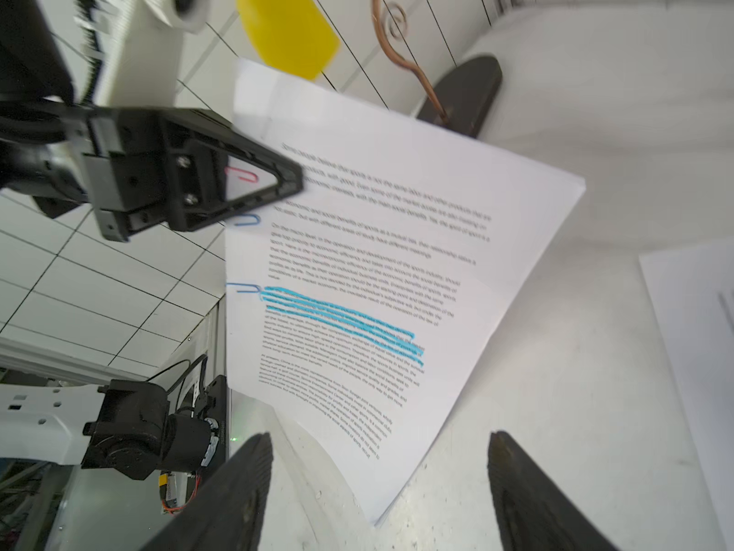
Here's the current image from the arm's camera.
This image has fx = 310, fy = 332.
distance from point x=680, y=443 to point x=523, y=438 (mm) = 84
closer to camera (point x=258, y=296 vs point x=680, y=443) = point x=680, y=443
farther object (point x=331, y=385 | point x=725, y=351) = point x=331, y=385
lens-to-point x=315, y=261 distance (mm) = 224
